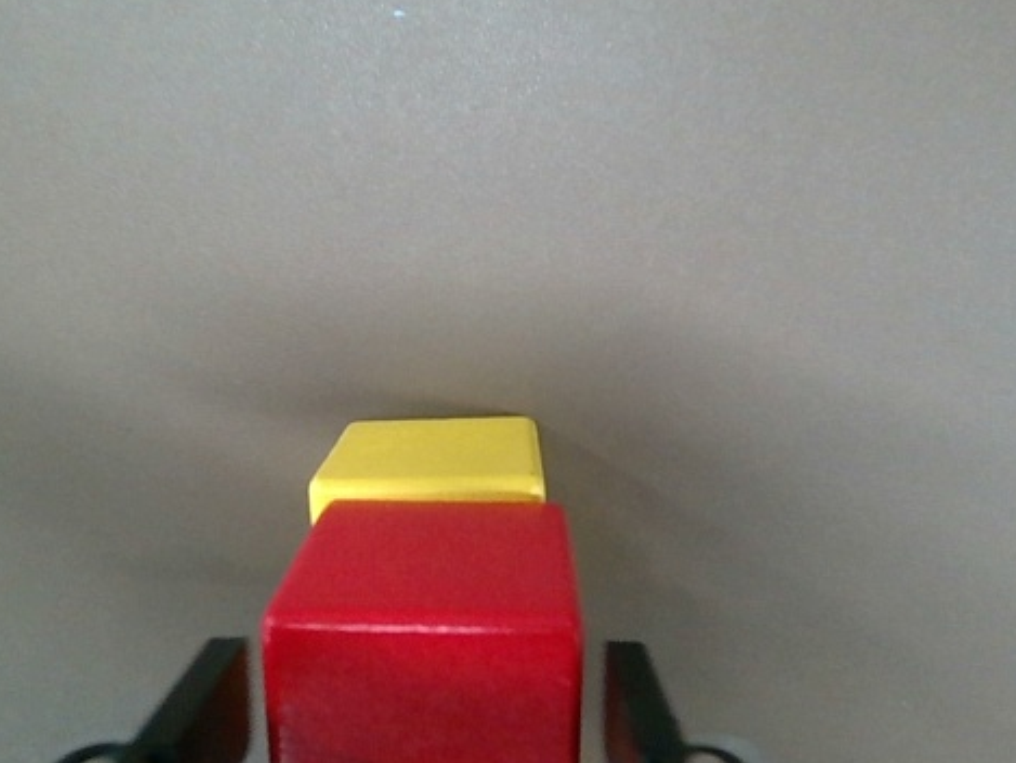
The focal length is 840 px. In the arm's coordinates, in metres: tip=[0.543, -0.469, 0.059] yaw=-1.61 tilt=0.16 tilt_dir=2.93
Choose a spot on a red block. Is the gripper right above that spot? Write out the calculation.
Red block: pixel (421, 621)
Spot straight below the gripper: (426, 678)
Gap right in the image: about 0.003 m
Gap up in the image: about 0.028 m
Image right, in the arm's axes = (cos(yaw), sin(yaw)) = (cos(-1.61), sin(-1.61)) = (-0.039, -0.999)
Image up, in the arm's axes = (-sin(yaw), cos(yaw)) = (0.999, -0.039)
Move = gap right * image right + gap up * image up = 0.003 * (-0.039, -0.999) + 0.028 * (0.999, -0.039) = (0.028, -0.004) m
Goal = tip + move = (0.543, -0.469) + (0.028, -0.004) = (0.571, -0.473) m
Distance to move = sqrt(0.028^2 + (-0.004)^2) = 0.028 m
Lined up (within 0.02 m)? 0.028 >= 0.02, so no
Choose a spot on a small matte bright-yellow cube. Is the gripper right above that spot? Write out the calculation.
Small matte bright-yellow cube: pixel (479, 458)
Spot straight below the gripper: (426, 678)
Gap right in the image: about 0.011 m
Gap up in the image: about 0.032 m
Image right, in the arm's axes = (cos(yaw), sin(yaw)) = (cos(-1.61), sin(-1.61)) = (-0.039, -0.999)
Image up, in the arm's axes = (-sin(yaw), cos(yaw)) = (0.999, -0.039)
Move = gap right * image right + gap up * image up = 0.011 * (-0.039, -0.999) + 0.032 * (0.999, -0.039) = (0.032, -0.012) m
Goal = tip + move = (0.543, -0.469) + (0.032, -0.012) = (0.575, -0.481) m
Distance to move = sqrt(0.032^2 + (-0.012)^2) = 0.034 m
Lined up (within 0.02 m)? 0.034 >= 0.02, so no
